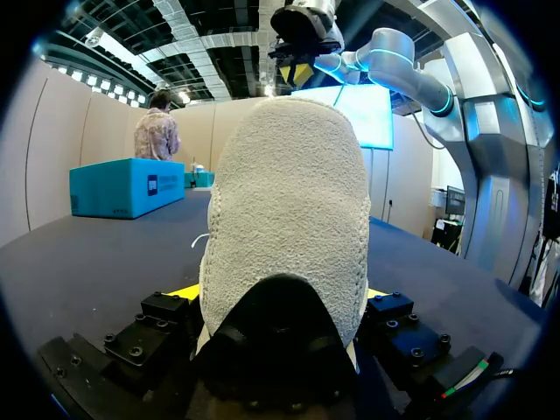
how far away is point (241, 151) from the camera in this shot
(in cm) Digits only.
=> 7.3
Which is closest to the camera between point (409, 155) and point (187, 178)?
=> point (187, 178)
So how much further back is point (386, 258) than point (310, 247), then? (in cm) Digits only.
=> 16.2
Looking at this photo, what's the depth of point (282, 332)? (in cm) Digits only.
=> 5.4
